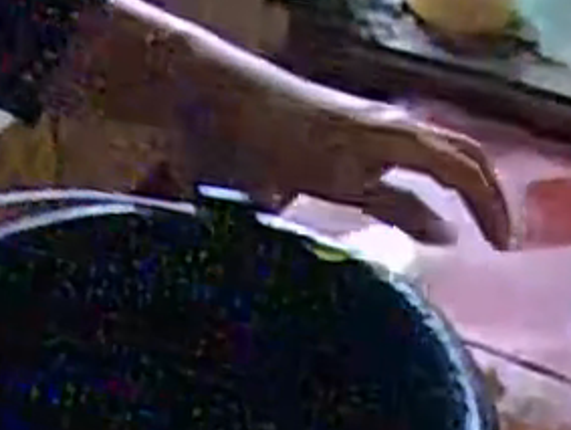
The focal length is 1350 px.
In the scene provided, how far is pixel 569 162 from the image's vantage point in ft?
3.454

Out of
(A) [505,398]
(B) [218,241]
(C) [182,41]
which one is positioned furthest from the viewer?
(A) [505,398]

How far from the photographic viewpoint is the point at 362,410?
581 millimetres

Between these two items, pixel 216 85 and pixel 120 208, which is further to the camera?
pixel 216 85

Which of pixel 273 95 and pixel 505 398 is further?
pixel 505 398

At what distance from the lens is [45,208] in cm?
59.5

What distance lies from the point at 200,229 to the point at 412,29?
62.6 cm

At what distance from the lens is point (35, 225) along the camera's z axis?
594mm

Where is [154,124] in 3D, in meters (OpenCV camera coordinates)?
(-0.064, -0.044, 0.678)

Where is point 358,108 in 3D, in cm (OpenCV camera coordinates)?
(3.7, -5.3, 68.1)

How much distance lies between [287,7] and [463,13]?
153mm

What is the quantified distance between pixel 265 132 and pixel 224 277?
107 mm

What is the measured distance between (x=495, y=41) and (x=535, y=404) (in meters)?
0.421

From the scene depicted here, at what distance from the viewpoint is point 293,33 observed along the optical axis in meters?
1.170

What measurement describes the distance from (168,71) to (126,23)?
3.0 cm

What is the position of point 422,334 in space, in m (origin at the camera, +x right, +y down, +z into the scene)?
(0.058, 0.050, 0.570)

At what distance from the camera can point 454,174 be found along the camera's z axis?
68.9 cm

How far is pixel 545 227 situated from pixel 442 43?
23.8 cm

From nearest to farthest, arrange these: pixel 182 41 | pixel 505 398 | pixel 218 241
pixel 218 241 → pixel 182 41 → pixel 505 398

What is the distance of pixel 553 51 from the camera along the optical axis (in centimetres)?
115.2

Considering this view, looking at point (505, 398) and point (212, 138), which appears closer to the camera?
point (212, 138)

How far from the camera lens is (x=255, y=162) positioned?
67.9 cm

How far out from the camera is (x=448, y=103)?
1.121 m
